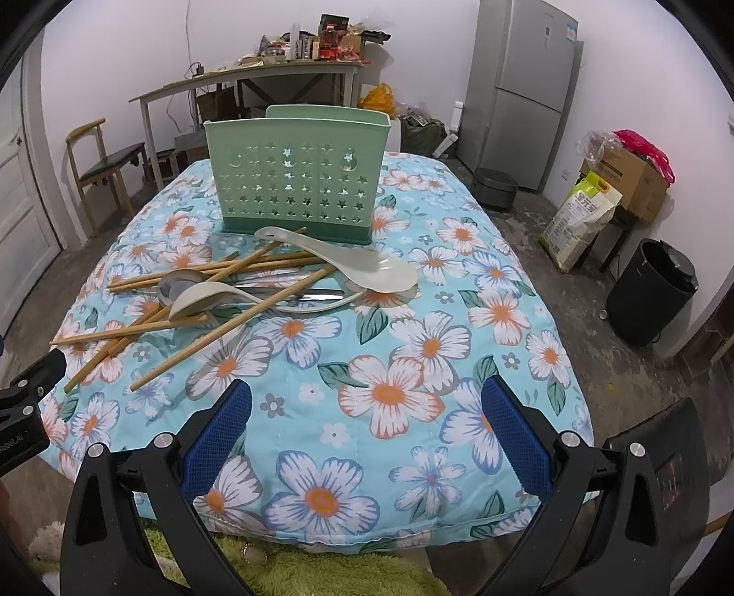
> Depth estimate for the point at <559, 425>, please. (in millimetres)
174
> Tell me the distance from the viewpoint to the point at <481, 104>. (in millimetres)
1548
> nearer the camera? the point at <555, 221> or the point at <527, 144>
point at <555, 221>
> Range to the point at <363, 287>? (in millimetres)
260
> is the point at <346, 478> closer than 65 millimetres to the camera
no
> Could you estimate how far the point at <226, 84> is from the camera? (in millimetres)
1454
